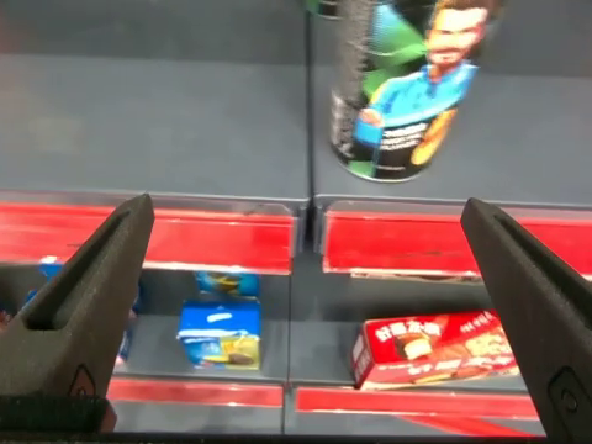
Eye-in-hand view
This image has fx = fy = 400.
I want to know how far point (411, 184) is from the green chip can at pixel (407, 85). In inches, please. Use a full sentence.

The actual distance between point (411, 184) and the green chip can at pixel (407, 85) is close to 2.7 inches.

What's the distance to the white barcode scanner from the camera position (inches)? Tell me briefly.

There isn't a white barcode scanner in this view.

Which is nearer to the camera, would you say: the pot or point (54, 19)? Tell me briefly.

I can't spot any pot.

